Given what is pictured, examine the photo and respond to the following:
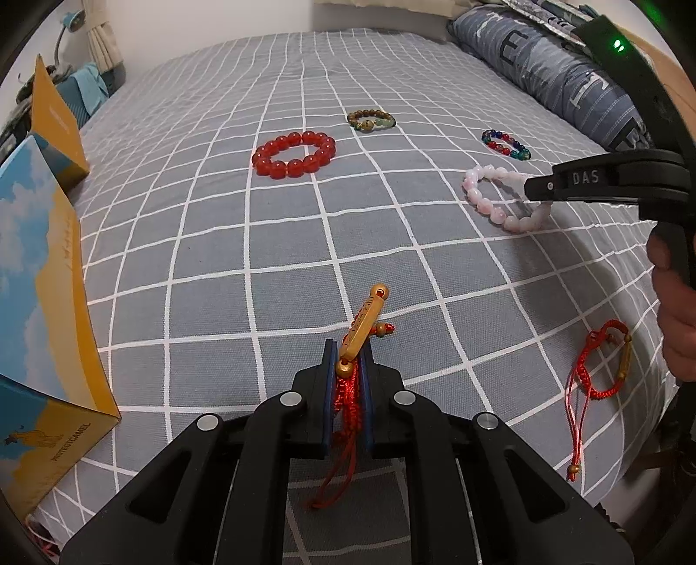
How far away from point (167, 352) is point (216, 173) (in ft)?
0.504

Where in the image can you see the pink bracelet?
[492,202]

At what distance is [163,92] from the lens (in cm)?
45.9

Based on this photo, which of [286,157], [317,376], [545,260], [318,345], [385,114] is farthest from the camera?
[385,114]

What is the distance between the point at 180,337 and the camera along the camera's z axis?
0.117 m

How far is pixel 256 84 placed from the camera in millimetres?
391

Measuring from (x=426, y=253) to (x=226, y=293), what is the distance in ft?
0.378

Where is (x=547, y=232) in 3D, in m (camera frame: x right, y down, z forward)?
(0.163, -0.044, 0.169)

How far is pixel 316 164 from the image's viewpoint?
19.3 centimetres

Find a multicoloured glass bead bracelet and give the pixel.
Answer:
(506, 144)

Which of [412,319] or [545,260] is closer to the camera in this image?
[412,319]

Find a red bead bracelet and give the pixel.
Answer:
(294,154)

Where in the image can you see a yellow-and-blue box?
(44,304)

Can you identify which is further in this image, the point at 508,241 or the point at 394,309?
the point at 508,241

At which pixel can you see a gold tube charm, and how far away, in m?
(362, 320), 0.104 m

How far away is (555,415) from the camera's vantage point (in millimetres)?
96

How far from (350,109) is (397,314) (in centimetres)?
28.1

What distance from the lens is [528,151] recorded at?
23.8cm

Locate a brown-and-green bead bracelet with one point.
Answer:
(371, 120)

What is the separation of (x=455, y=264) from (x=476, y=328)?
41 mm

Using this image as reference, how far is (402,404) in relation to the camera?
71 mm

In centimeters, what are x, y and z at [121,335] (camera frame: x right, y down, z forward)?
(-13.3, 2.9, 11.4)

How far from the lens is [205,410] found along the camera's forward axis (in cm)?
10.0
